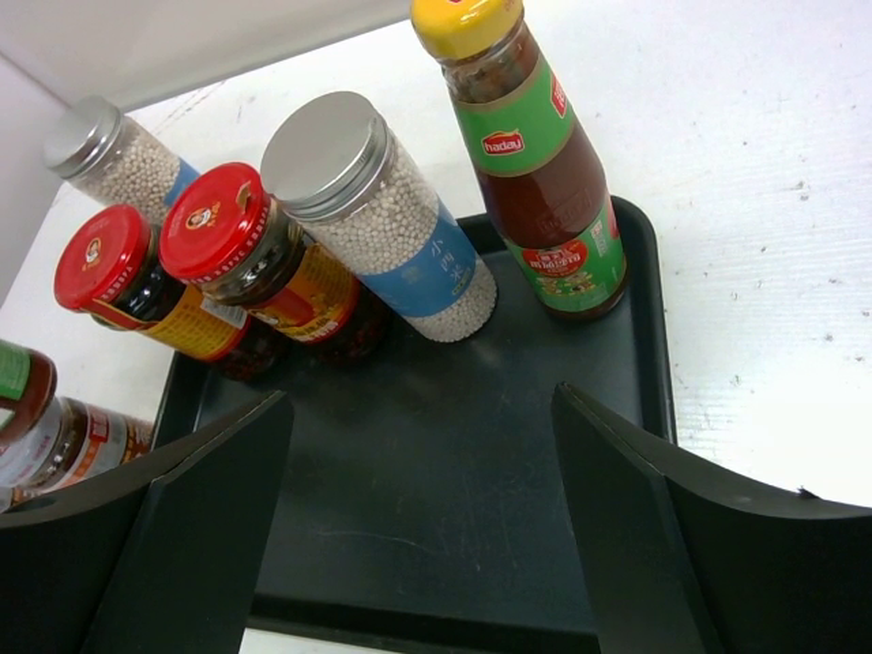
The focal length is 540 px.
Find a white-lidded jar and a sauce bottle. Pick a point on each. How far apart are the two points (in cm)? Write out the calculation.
White-lidded jar: pixel (337, 169), depth ≈ 20.7 cm
Sauce bottle: pixel (537, 166), depth ≈ 19.6 cm
Offset across the image ≈ 7.5 cm
Depth offset = 20.7 − 19.6 = 1.1 cm
Straight-line distance = √(offset across the image² + depth offset²) = √(7.5² + 1.1²) = 7.6 cm
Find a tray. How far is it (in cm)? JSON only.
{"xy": [423, 534], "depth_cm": 29.1}
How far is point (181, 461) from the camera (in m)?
0.093
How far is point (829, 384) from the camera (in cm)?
24.1
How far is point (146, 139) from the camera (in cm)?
35.4
